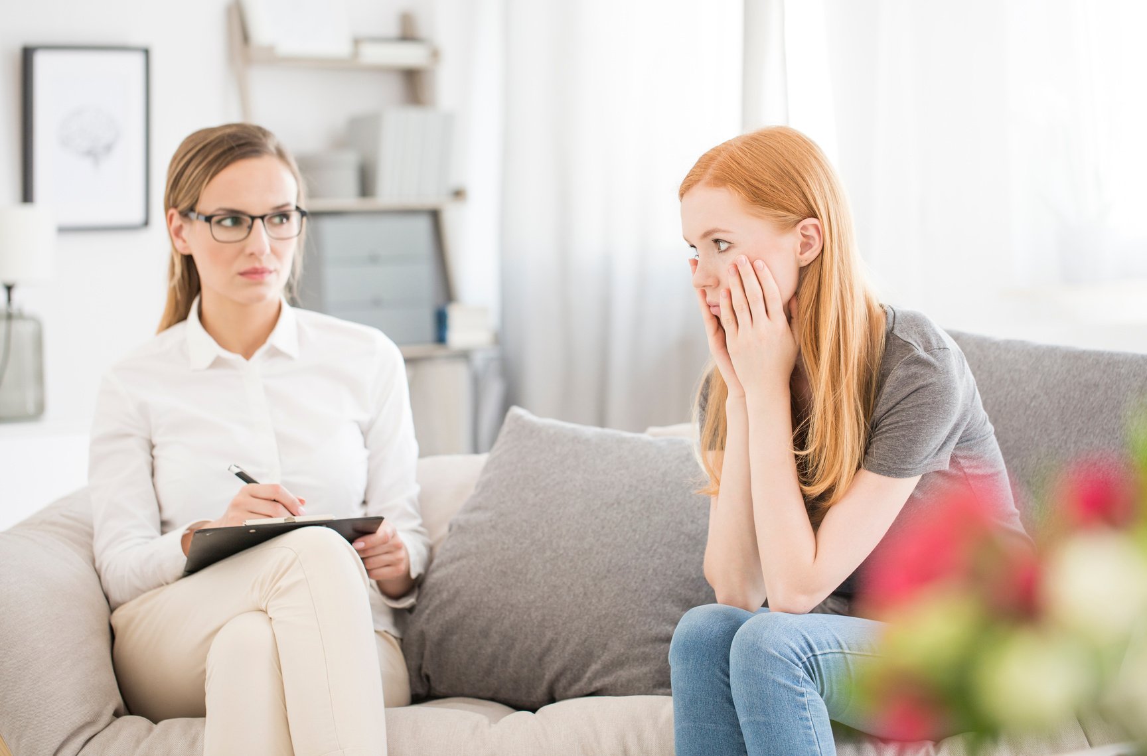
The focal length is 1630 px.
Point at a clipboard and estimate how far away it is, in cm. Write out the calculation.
Position in the image: (259, 535)
Edges: (188, 549), (381, 519)
Apparent size = √((381 − 188)² + (549 − 519)²) = 195 px
Actual size ≈ 30.0 cm
Depth = focal length × actual size / apparent size = 1630 × 30.0 / 195 = 250.8 cm
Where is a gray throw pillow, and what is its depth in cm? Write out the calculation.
Position in the image: (563, 568)
Edges: (437, 696), (687, 442)
Apparent size = √((687 − 437)² + (696 − 442)²) = 356 px
Actual size ≈ 60.0 cm
Depth = focal length × actual size / apparent size = 1630 × 60.0 / 356 = 274.7 cm
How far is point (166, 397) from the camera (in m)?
2.769
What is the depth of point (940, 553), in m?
1.348
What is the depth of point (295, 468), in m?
2.779
